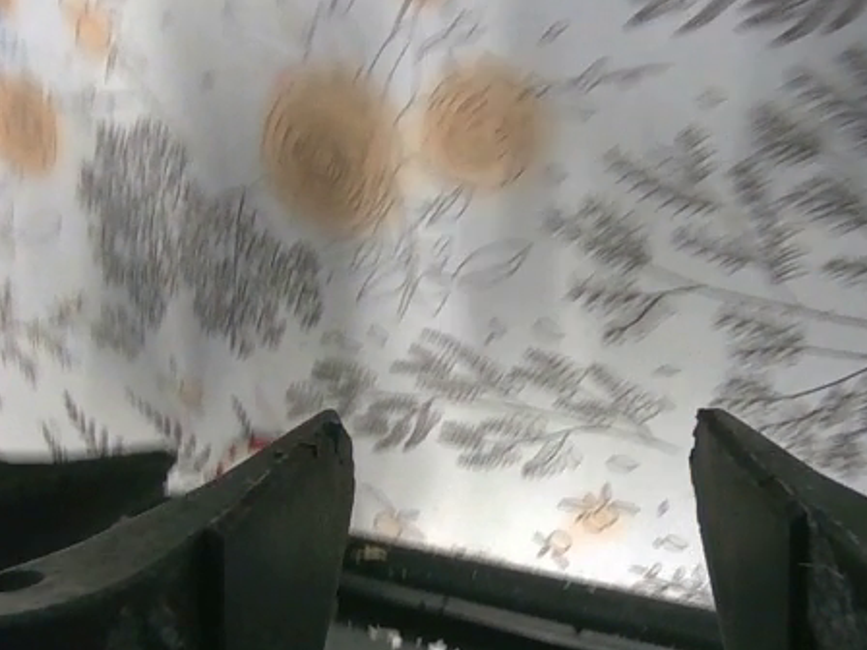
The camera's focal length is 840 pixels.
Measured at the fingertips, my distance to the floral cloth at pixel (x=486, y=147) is 72 millimeters.
